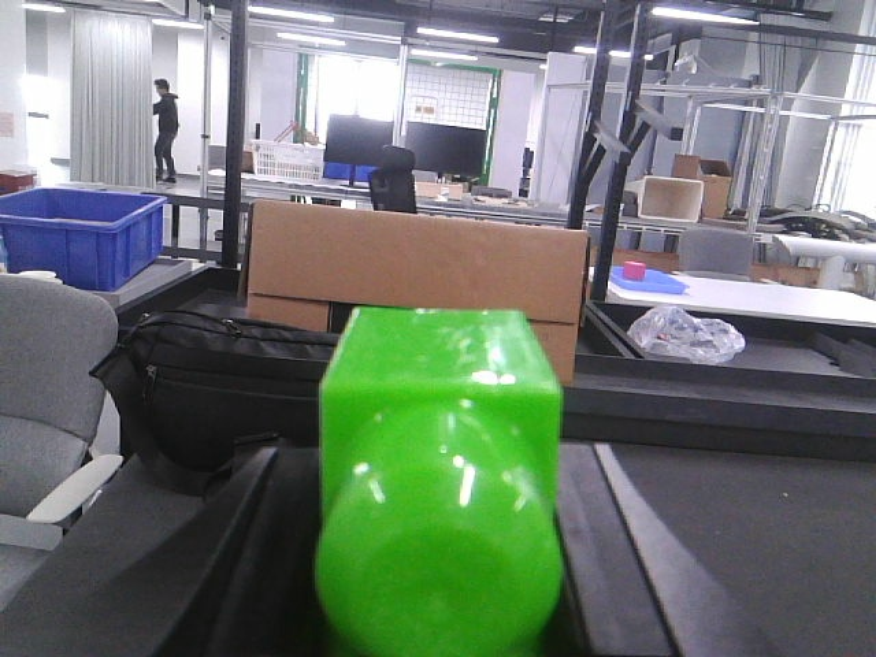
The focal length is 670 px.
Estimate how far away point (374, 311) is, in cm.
11.1
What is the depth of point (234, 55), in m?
1.672
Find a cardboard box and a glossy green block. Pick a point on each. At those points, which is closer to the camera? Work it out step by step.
Cardboard box: pixel (411, 262), depth ≈ 95.4 cm
Glossy green block: pixel (442, 453), depth ≈ 7.7 cm
Compare the depths: 7.7 < 95.4
Closer: glossy green block
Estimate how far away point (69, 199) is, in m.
1.696
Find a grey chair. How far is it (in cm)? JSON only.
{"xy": [43, 370], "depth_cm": 119.1}
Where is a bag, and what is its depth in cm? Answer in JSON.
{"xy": [192, 389], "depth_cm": 73.3}
